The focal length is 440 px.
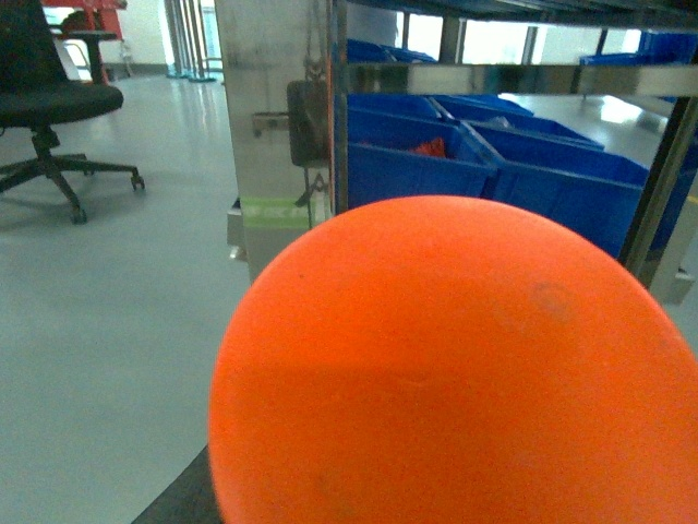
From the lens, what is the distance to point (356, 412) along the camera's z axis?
0.063 m

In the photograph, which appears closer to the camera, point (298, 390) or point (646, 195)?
point (298, 390)

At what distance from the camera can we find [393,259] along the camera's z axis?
74 millimetres

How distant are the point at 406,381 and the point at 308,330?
0.017 meters

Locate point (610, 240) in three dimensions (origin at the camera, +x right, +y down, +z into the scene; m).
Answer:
(0.550, -0.067, 0.943)

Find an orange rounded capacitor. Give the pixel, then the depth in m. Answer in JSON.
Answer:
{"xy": [459, 371], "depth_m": 0.063}

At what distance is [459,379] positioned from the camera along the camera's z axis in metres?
0.062

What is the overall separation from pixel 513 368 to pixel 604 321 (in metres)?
0.018

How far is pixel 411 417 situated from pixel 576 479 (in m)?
0.023

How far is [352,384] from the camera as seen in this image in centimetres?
6.4

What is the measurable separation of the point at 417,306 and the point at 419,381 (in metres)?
0.012

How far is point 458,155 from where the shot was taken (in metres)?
1.057

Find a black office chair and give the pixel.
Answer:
[55, 103]

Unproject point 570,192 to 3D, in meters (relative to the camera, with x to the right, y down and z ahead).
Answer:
(0.430, -0.159, 0.875)

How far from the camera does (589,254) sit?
0.255 ft

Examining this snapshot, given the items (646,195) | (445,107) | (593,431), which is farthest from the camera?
(445,107)

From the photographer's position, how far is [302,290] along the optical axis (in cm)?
7.3

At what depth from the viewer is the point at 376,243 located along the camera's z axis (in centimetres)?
7.7

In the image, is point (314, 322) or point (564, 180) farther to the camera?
point (564, 180)
